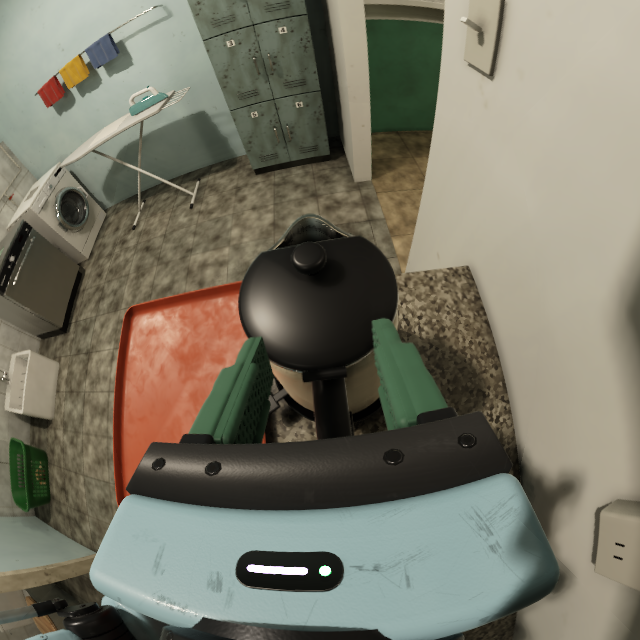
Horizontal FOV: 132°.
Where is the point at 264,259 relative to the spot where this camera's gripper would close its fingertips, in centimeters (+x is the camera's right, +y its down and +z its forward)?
(-4.3, -6.4, 5.7)

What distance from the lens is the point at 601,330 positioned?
158mm

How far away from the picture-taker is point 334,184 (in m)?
1.791

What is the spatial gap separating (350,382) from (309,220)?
0.465 ft

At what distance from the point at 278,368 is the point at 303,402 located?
113 millimetres

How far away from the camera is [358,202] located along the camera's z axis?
1693 mm

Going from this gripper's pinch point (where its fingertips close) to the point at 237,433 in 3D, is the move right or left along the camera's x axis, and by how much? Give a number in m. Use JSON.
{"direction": "left", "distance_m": 0.031}

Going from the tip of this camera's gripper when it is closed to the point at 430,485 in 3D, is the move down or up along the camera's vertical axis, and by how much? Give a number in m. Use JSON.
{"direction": "down", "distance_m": 0.016}

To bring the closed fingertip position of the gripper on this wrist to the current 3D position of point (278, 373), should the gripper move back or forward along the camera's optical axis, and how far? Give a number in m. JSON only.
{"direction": "forward", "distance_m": 0.060}

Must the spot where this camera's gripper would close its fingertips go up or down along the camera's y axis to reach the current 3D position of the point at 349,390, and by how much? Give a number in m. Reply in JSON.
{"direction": "down", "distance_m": 0.043}

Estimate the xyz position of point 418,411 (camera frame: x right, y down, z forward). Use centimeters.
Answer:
(3.0, 2.8, 7.8)

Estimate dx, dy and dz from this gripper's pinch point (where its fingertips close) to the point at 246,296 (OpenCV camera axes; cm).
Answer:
(-5.4, -3.4, 4.7)

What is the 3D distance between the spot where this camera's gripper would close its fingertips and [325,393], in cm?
4.1

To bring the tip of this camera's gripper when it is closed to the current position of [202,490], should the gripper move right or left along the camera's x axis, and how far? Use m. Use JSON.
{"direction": "left", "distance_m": 0.027}

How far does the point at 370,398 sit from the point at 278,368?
14.3 centimetres

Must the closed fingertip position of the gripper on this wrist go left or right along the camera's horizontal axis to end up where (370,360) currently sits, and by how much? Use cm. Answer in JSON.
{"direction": "right", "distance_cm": 3.6}

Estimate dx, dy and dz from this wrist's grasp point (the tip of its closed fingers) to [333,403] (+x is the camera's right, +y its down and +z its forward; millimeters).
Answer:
(9, 37, 22)

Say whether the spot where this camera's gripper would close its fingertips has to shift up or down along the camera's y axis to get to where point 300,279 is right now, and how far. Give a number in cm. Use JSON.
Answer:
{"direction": "up", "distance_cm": 4.5}

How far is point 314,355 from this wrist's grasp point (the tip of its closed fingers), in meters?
0.023

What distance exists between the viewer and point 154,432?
0.382 m
